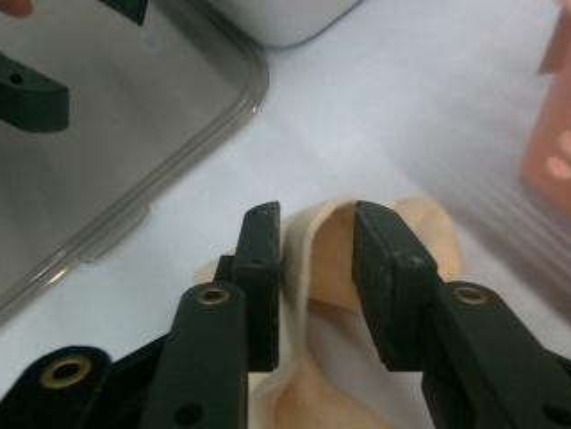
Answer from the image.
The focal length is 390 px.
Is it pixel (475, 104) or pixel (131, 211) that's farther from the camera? pixel (131, 211)
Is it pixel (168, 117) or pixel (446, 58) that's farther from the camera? pixel (168, 117)
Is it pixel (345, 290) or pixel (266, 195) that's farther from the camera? pixel (266, 195)
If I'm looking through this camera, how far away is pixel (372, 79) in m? about 0.189 m
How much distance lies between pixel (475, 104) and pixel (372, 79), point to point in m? about 0.049 m
